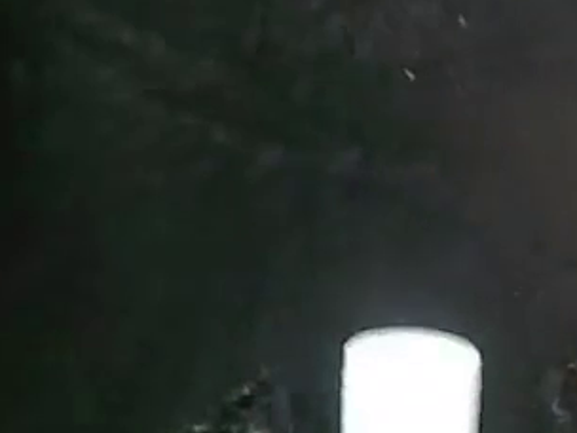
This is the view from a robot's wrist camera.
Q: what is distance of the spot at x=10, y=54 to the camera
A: 139 mm
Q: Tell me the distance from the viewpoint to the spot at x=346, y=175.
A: 136 mm
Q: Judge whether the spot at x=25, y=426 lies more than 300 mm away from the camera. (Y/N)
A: N
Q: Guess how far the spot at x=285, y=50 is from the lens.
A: 131 mm
